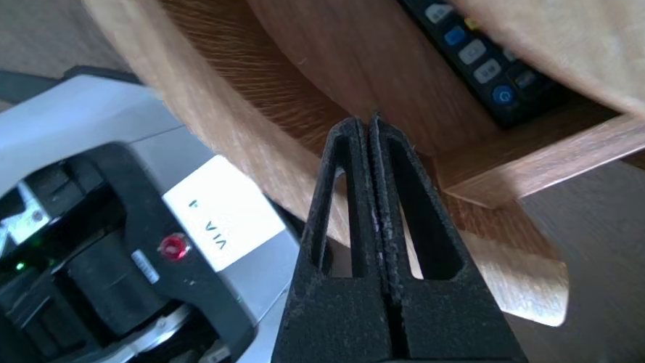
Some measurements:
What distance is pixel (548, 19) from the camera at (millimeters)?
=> about 112 millimeters
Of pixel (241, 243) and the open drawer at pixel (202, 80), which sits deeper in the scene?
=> pixel (241, 243)
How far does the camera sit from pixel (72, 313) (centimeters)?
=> about 60.0 centimeters
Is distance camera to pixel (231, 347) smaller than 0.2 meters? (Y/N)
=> N
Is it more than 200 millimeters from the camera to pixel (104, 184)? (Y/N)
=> Y
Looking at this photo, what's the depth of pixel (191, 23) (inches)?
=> about 5.5 inches
